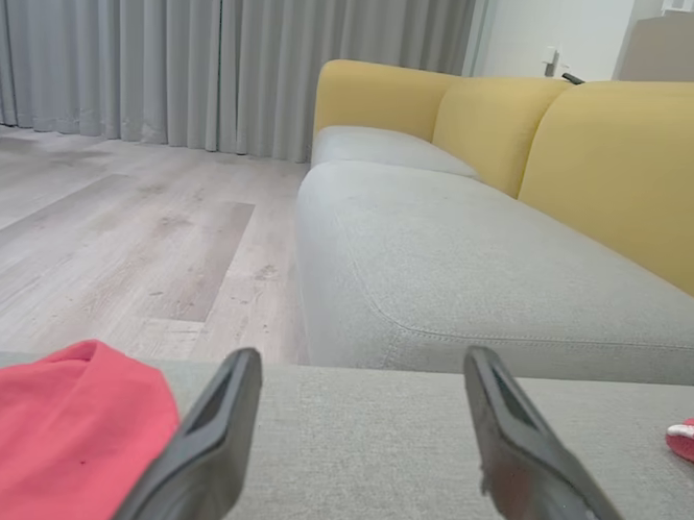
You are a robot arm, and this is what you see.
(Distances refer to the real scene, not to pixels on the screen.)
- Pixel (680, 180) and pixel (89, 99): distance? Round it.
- 3.5 metres
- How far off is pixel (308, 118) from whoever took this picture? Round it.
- 3.6 metres
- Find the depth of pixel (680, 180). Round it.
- 0.9 metres
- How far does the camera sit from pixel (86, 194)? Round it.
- 2.1 metres
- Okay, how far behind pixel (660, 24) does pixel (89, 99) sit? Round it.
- 1.9 metres
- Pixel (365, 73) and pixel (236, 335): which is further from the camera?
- Pixel (365, 73)
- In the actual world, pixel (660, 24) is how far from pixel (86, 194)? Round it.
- 2.1 metres
